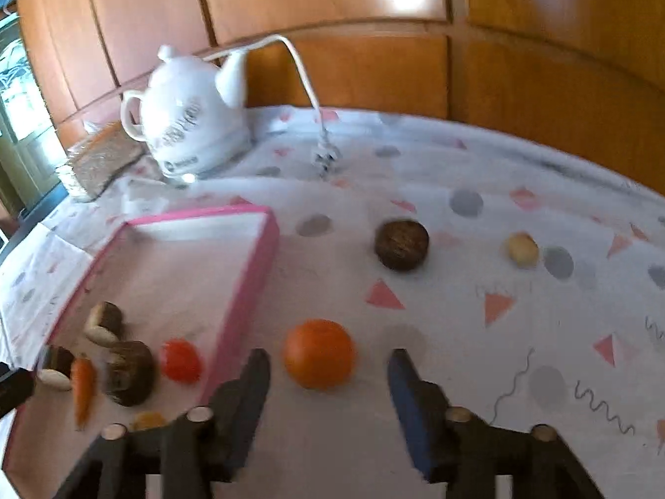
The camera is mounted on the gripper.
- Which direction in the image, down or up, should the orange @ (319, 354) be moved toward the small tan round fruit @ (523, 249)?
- Up.
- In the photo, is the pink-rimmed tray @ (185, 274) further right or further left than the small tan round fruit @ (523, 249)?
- Left.
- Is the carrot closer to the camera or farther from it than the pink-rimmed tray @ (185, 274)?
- Closer.
